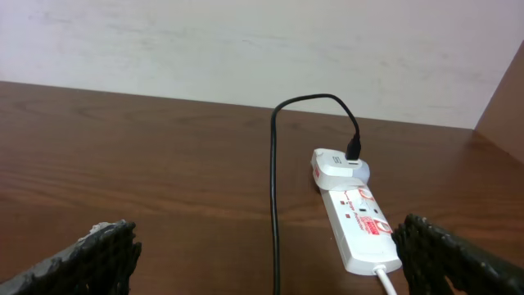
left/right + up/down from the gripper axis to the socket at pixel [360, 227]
right by 11.3 centimeters; down by 13.5 centimeters

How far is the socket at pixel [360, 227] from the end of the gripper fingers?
~23.9 centimeters

